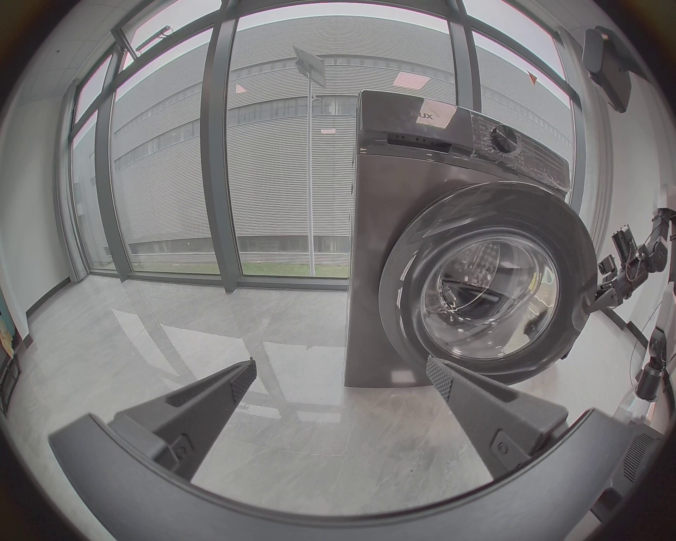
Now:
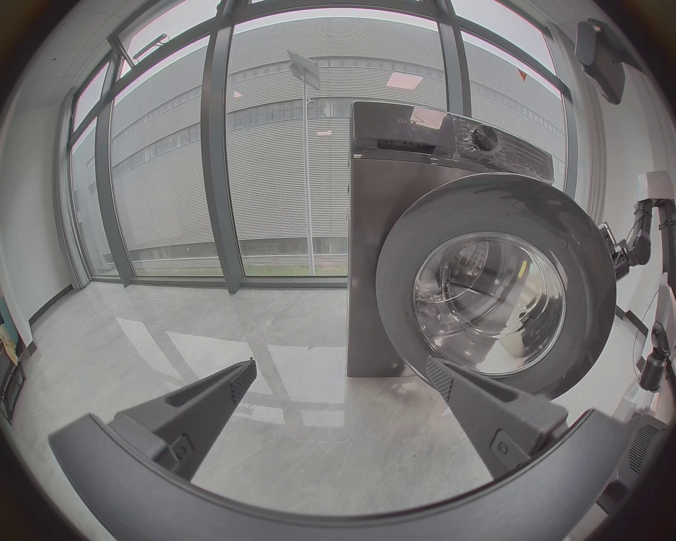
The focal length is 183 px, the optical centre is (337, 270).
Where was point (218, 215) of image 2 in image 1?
[217, 212]
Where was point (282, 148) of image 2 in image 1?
[285, 144]
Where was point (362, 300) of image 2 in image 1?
[363, 309]
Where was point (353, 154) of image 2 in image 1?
[359, 149]
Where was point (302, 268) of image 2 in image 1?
[302, 266]
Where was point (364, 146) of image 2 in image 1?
[373, 140]
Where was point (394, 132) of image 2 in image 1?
[406, 126]
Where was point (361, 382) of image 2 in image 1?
[358, 392]
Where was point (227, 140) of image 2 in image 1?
[229, 134]
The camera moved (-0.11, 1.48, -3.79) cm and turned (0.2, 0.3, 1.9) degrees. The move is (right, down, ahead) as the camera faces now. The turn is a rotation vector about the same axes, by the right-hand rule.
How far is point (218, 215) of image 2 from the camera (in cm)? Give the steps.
Same point in image 1: (217, 212)
Lens distortion: too large to triangulate
Depth by eye ~ 98.3 cm
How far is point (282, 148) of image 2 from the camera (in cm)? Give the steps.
Same point in image 1: (285, 144)
Lens distortion: too large to triangulate
Depth by eye ~ 94.2 cm
